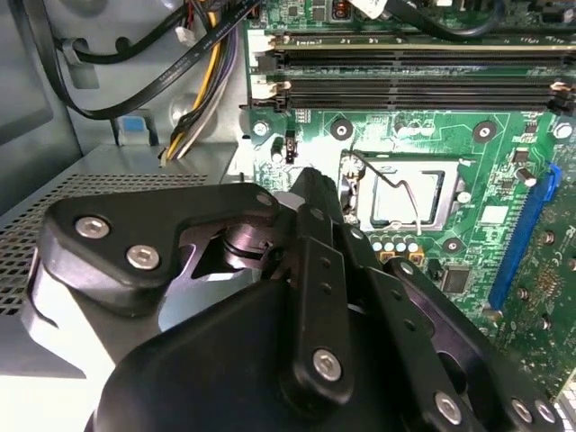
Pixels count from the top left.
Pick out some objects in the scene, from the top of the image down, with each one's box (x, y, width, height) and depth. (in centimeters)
- black flat cable: [23, 0, 238, 120], 11.9 cm
- black flat cable: [384, 0, 122, 41], 14.0 cm
- green motherboard: [243, 0, 333, 397], 19.5 cm
- multicolored wire bundle: [162, 0, 76, 163], 16.8 cm
- black flat cable: [54, 6, 134, 59], 17.3 cm

